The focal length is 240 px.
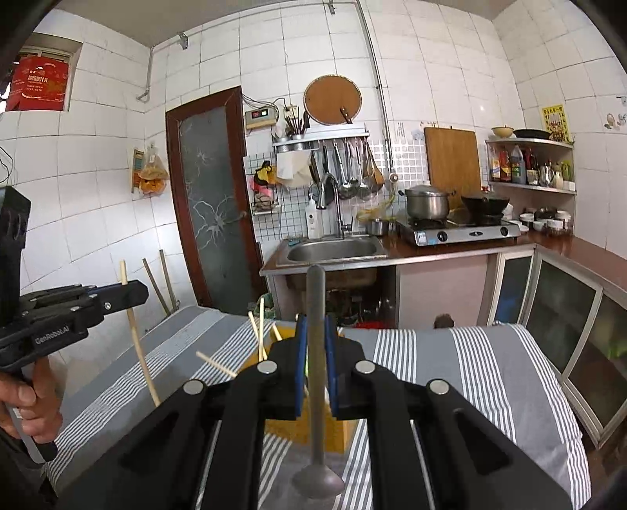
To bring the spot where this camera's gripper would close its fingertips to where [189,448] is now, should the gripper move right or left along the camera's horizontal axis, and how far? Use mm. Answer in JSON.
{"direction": "left", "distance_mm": 35}

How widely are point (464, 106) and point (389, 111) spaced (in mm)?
625

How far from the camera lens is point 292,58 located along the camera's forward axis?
122.9cm

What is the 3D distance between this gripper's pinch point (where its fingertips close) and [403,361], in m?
0.386

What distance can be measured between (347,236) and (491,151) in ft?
4.285

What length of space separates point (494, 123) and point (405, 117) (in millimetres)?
796

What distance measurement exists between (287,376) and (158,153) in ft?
6.613

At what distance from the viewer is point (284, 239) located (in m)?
1.618

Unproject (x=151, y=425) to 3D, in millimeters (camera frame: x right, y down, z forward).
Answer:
(-48, 50, 46)

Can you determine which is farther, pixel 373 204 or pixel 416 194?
pixel 373 204

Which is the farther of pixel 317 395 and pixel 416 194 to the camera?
pixel 416 194

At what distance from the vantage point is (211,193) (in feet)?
5.165

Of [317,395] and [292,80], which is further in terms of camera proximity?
[292,80]

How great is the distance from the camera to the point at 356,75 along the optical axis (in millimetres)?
1249

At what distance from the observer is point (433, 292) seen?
110.6cm

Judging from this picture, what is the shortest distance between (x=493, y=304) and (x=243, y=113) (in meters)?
1.953

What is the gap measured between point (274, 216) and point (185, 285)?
965 millimetres

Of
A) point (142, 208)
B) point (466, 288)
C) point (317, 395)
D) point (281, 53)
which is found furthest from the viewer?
point (142, 208)

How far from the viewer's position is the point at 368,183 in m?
1.400

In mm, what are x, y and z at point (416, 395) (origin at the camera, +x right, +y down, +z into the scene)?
(34, 46, 66)

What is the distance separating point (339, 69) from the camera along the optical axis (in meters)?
1.241

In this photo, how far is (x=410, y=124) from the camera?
132.9cm

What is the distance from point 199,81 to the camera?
1287mm

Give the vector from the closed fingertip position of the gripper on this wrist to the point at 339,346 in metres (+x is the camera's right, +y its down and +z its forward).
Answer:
(0.009, -0.001, -0.036)

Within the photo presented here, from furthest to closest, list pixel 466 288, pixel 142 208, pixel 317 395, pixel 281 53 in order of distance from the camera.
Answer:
pixel 142 208
pixel 281 53
pixel 466 288
pixel 317 395

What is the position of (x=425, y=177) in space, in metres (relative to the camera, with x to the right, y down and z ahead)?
(0.742, -0.533, 1.424)

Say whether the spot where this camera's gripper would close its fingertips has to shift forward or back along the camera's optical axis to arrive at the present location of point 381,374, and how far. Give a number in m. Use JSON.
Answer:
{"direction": "back", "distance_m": 0.055}
